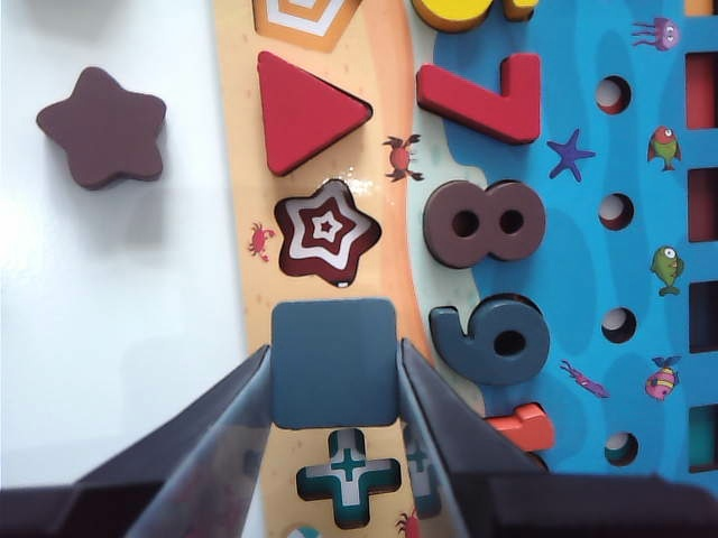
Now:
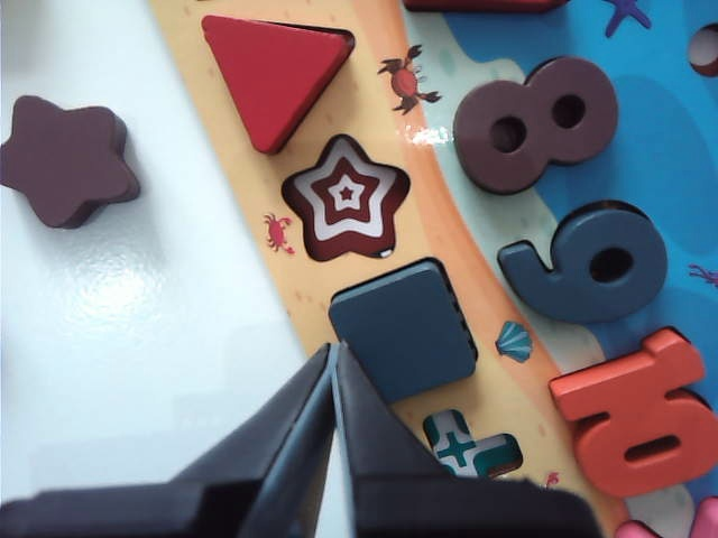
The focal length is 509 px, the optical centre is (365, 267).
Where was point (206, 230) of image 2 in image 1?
[197, 218]
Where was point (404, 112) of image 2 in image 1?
[393, 180]
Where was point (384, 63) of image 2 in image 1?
[389, 138]
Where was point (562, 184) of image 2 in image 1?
[491, 273]
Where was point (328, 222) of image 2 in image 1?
[303, 245]
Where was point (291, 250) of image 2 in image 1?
[266, 258]
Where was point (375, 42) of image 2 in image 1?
[387, 120]
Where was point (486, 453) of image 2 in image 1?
[371, 473]
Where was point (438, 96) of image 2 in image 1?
[421, 177]
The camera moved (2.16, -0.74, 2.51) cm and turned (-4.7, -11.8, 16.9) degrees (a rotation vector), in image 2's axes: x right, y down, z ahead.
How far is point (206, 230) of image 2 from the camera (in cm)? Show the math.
Same point in image 1: (197, 218)
Lens distortion: small
Without the rotation = (197, 218) rotated by (4.7, 11.8, -16.9) degrees = (293, 213)
Shift in x = 293 - 206 = 87 px
Pixels from centre = 293 - 365 = -72 px
Depth = (focal length × move right - pixels from centre × move ahead) / shift = (509 × 2.16 - (-72) × 2.51) / 87 = (1099.44 - (-180.72)) / 87 = 1280.16 / 87 = 14.7 cm
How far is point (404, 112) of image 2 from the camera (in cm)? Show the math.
Same point in image 1: (393, 180)
Lens distortion: small
Without the rotation = (393, 180) rotated by (4.7, 11.8, -16.9) degrees = (466, 113)
Shift in x = 466 - 404 = 62 px
Pixels from centre = 466 - 365 = 101 px
Depth = (focal length × move right - pixels from centre × move ahead) / shift = (509 × 2.16 - 101 × 2.51) / 62 = (1099.44 - 253.51) / 62 = 845.93 / 62 = 13.6 cm
